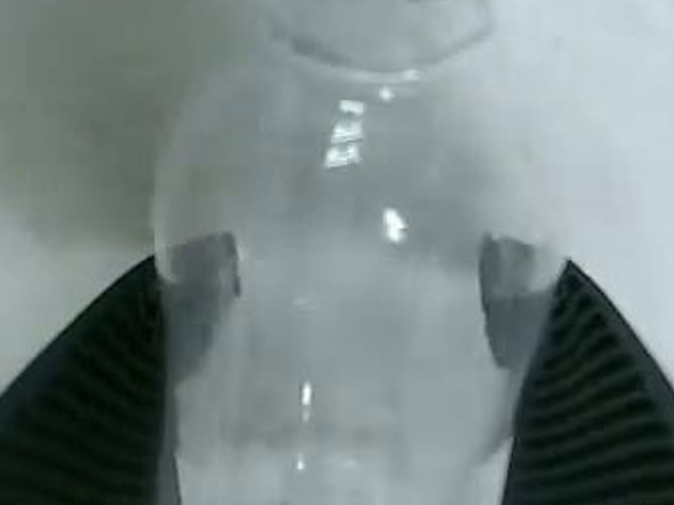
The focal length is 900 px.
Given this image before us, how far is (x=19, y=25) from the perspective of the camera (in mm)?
116

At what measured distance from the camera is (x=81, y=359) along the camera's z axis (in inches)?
4.27

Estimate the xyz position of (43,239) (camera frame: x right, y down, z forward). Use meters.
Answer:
(-0.045, -0.002, 0.140)

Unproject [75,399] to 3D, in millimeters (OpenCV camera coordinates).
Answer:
(-29, 16, 103)

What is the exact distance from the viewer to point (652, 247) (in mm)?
140

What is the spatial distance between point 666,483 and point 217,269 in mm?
70

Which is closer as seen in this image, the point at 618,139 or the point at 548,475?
the point at 548,475

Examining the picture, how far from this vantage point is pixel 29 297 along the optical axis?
14.8cm

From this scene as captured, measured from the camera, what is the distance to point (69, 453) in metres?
0.096

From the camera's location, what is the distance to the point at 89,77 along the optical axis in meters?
0.121

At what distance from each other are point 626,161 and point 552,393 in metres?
0.041

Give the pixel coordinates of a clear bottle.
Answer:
(368, 185)

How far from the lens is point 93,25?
11.6cm

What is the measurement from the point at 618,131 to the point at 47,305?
93mm

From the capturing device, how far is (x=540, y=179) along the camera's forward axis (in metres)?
0.131
